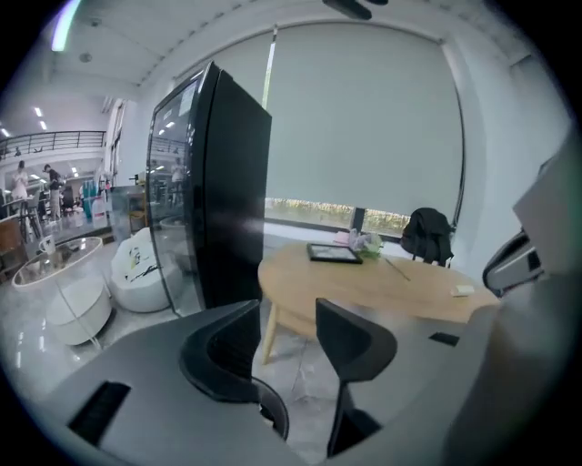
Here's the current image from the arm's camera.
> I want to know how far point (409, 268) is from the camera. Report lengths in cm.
About 43.5 cm from the camera.
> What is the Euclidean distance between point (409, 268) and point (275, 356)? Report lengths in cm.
That's roughly 67.3 cm.
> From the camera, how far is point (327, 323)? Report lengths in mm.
I'd say 77 mm.
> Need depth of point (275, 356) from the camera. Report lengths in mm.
Close to 485 mm.
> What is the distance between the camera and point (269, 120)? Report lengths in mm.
Somewhere near 524 mm.
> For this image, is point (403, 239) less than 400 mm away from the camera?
no
